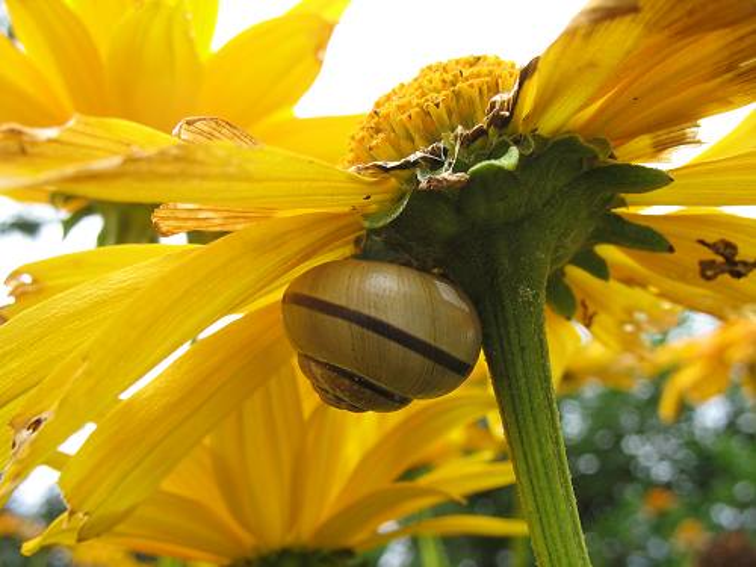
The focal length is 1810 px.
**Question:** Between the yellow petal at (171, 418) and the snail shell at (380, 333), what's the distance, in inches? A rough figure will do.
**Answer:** Somewhere around 1 in.

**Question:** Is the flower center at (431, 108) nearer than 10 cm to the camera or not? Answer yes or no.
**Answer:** No

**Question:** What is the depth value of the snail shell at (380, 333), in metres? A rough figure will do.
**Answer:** Roughly 0.17 m.

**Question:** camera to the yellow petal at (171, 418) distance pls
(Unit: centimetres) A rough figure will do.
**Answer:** 18 cm from the camera.

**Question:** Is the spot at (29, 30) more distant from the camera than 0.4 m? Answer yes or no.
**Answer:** No

